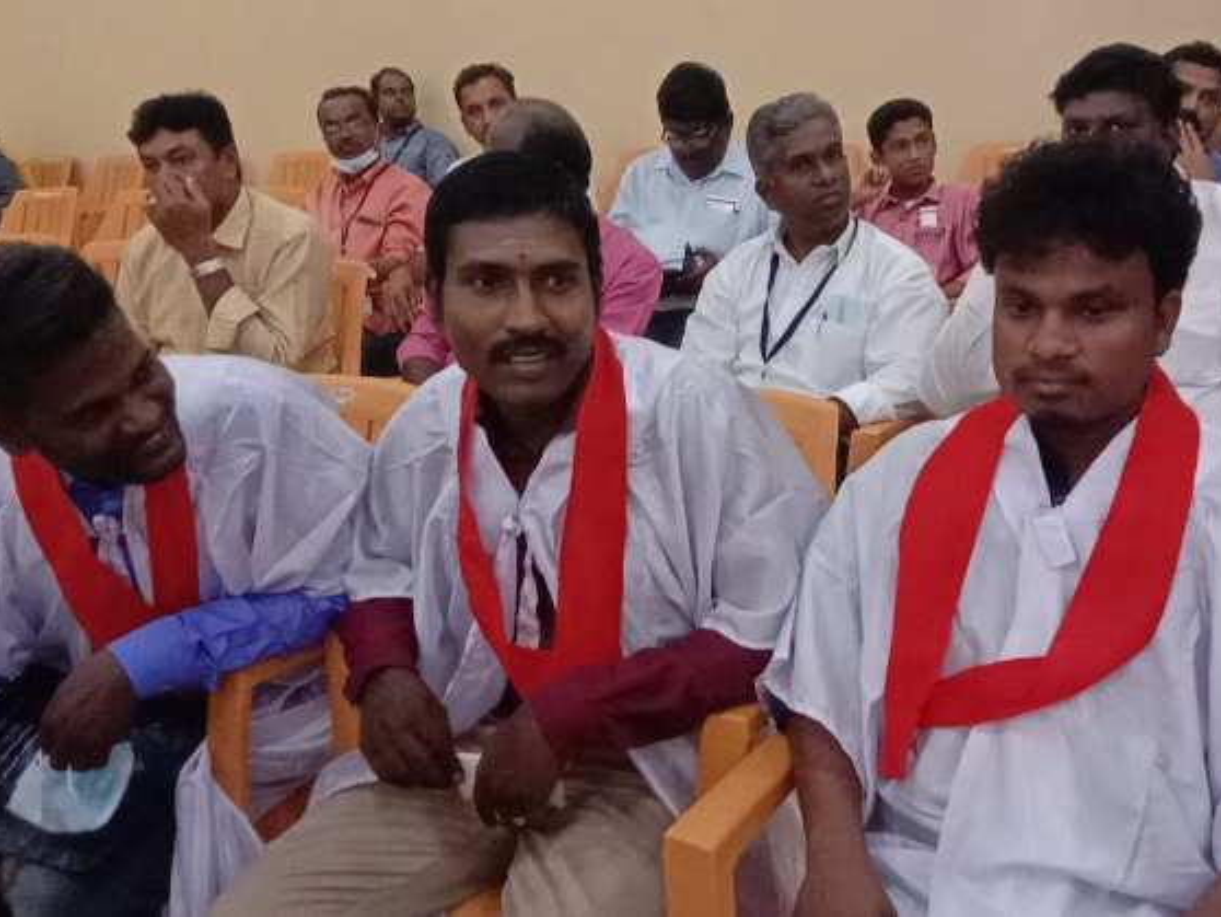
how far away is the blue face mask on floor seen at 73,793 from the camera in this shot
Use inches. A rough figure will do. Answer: It's about 74 in away.
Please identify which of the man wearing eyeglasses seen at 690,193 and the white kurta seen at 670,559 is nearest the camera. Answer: That would be the white kurta.
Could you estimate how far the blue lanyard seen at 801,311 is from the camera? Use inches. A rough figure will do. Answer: The blue lanyard seen at 801,311 sits about 117 in away.
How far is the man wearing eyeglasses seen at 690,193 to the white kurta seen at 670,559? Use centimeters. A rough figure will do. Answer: My estimate is 212 cm.
